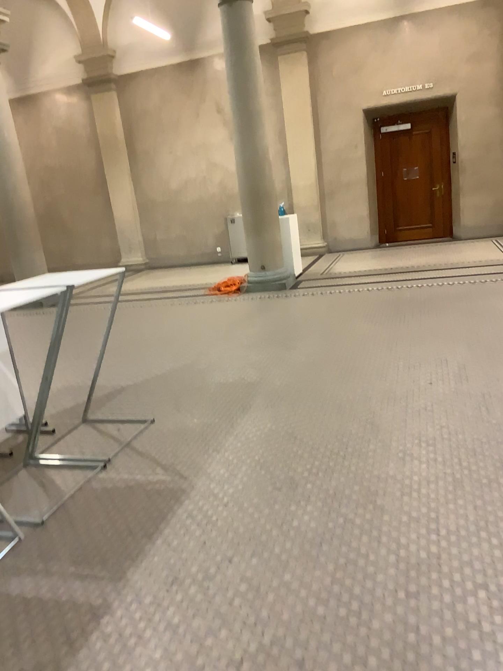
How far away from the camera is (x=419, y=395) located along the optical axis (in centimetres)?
374

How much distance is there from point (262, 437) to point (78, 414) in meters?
1.56

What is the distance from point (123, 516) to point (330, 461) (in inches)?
43.8

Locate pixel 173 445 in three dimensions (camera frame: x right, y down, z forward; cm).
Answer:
(-48, 72, 344)

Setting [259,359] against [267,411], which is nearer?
[267,411]

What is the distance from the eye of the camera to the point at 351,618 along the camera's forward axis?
1.94 m

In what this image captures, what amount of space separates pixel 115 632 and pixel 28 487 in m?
1.42

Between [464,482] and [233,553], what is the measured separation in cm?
115

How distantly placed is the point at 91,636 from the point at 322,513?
3.58ft

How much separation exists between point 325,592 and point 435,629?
15.8 inches

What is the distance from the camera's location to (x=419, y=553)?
2225mm

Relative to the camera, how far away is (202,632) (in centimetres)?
196

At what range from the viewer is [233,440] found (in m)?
3.43

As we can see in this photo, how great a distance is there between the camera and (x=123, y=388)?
182 inches

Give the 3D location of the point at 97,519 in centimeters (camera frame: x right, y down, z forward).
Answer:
(-75, 94, 274)

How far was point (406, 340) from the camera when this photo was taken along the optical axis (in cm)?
488

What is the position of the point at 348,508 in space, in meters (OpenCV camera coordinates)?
(0.45, 0.83, 2.58)

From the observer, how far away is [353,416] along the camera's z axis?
3.56m

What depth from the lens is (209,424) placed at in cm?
371
